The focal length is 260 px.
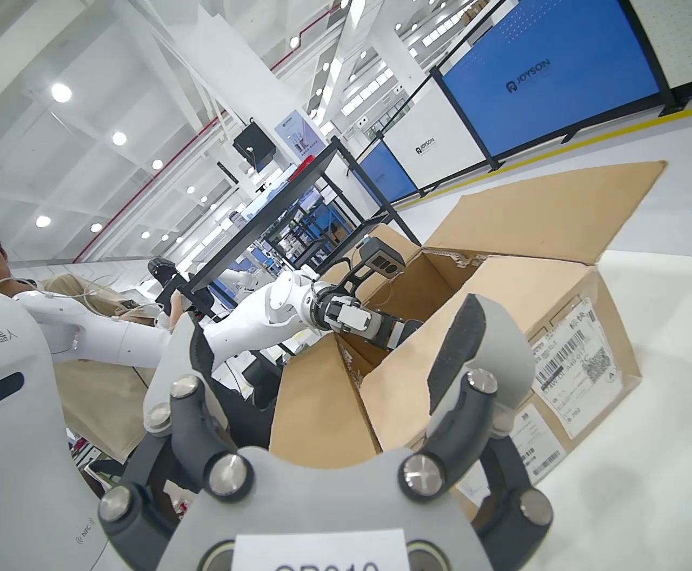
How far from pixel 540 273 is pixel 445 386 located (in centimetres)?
21.1

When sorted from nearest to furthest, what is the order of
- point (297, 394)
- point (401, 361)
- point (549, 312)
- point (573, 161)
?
point (549, 312) → point (401, 361) → point (297, 394) → point (573, 161)

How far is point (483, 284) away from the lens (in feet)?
0.92

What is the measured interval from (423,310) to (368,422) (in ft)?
1.03

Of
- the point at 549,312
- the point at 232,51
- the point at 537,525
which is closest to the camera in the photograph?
the point at 537,525

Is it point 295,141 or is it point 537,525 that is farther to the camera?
point 295,141

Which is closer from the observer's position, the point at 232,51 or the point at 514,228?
the point at 514,228

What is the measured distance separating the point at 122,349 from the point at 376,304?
510 millimetres

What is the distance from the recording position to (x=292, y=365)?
481 mm

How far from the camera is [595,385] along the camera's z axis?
22.1 centimetres

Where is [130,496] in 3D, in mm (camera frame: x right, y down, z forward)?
(-51, 51, 60)

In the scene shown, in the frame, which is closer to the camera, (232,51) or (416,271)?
(416,271)

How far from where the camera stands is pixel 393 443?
8.47 inches

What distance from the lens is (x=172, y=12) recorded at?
9.360ft

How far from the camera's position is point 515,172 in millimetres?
2313

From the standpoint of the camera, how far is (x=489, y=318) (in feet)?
0.27

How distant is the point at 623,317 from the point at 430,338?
249 millimetres

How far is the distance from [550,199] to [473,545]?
1.129 ft

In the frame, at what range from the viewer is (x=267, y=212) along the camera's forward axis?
0.93m

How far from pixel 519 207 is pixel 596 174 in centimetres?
8.1

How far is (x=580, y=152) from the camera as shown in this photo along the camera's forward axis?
178.5 centimetres

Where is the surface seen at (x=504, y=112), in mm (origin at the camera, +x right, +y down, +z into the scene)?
(1572, -1649, 2329)

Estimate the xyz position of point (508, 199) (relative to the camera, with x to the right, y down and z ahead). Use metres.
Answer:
(0.230, -0.117, 0.341)
